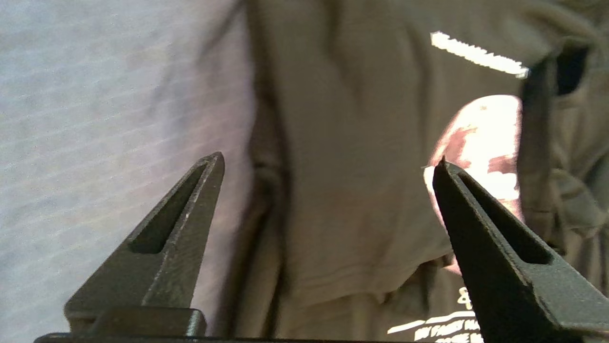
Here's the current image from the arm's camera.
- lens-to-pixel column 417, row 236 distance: 18.8 centimeters
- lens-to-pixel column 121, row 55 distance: 11.6 centimeters
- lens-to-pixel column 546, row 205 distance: 22.9 centimeters
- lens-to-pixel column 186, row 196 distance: 9.7 centimeters
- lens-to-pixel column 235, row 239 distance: 14.6 centimeters
